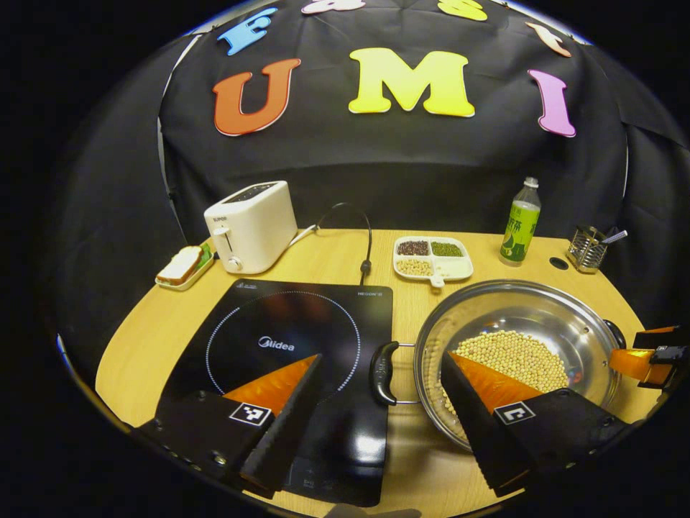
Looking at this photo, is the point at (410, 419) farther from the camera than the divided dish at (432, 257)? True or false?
False

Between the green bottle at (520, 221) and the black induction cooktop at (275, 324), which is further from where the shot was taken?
The green bottle

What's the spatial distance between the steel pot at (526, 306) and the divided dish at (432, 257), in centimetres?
Approximately 22 cm

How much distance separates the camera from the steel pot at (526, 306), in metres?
Approximately 0.23 m

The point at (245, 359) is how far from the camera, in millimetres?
Approximately 222 mm

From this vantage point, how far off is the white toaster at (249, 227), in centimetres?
Approximately 40 cm

